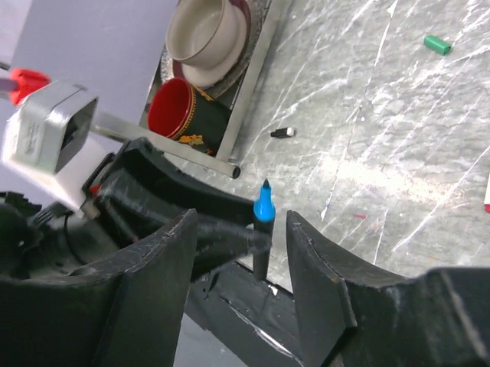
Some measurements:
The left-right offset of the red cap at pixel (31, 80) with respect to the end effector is 12.5 centimeters to the left.
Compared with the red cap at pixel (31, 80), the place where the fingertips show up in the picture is lower.
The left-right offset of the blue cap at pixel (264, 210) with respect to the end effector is 1.5 centimeters to the right.
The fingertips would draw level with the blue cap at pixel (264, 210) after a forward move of 4.3 centimeters.
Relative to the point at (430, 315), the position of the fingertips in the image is higher.
